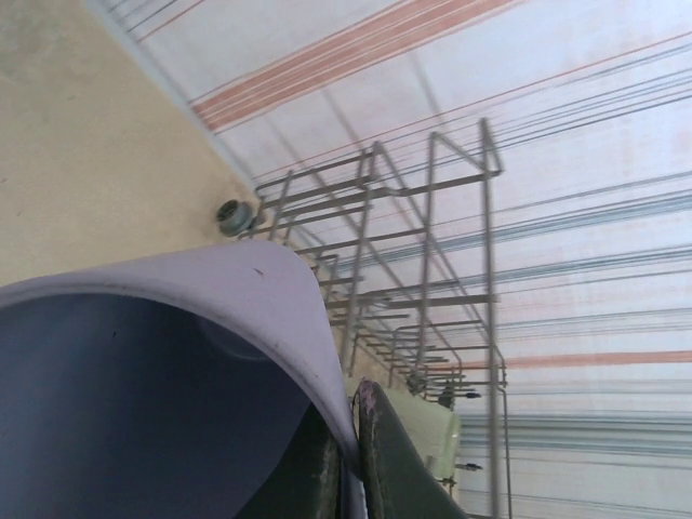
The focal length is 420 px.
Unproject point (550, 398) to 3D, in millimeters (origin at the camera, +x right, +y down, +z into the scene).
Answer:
(420, 284, 839)

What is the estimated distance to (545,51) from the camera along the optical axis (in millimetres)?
325

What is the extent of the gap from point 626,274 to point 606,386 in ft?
1.15

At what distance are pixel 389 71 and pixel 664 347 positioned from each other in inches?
23.48

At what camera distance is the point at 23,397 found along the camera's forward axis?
0.10m

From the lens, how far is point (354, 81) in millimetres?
371

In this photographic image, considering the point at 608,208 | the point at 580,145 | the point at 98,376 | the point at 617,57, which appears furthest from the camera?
the point at 608,208

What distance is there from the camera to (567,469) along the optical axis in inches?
34.41

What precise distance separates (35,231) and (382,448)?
276mm

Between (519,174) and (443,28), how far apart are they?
16.9cm

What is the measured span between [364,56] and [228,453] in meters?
0.32

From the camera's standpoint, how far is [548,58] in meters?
0.33

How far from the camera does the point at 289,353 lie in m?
0.07

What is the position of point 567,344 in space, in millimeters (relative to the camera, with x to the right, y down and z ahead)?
(360, 140, 667)

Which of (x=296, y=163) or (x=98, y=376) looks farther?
(x=296, y=163)

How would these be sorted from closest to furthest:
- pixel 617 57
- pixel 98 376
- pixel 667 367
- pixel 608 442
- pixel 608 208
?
pixel 98 376, pixel 617 57, pixel 608 208, pixel 667 367, pixel 608 442

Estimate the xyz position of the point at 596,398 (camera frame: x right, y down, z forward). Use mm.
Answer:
(492, 273, 806)

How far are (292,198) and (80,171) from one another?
0.493 ft

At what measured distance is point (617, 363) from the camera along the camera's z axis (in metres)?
0.69

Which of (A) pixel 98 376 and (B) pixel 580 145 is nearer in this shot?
(A) pixel 98 376

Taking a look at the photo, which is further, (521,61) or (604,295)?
(604,295)

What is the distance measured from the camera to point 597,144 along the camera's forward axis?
15.03 inches

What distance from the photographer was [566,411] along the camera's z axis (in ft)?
2.88
